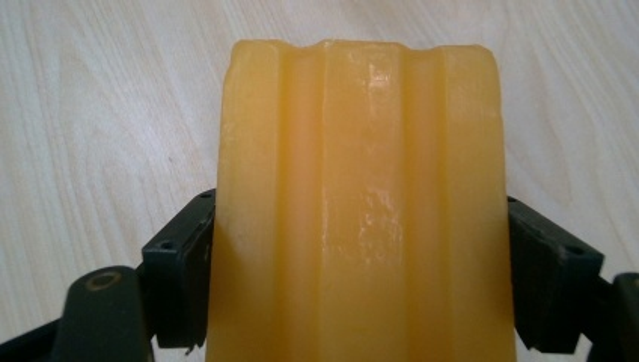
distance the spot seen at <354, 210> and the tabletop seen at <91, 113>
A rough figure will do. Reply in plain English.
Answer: Roughly 0.13 metres in a straight line.
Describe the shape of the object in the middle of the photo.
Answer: Roughly rectangular, with lengthwise grooves
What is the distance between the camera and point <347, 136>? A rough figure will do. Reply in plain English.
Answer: 0.08 metres from the camera.
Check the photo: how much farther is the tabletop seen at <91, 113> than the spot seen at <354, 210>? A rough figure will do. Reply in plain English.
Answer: The tabletop seen at <91, 113> sits 0.06 metres further back.
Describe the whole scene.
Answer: A glossy, yellow-orange grooved object fills the middle of the view, with a black gripper finger on either side of it. Behind it is a pale surface with a wood-grain pattern. Nothing else is lying on the visible part of the surface.
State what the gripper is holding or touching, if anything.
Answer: The gripper appears to be holding a yellow-orange block with grooves between its two black fingers.
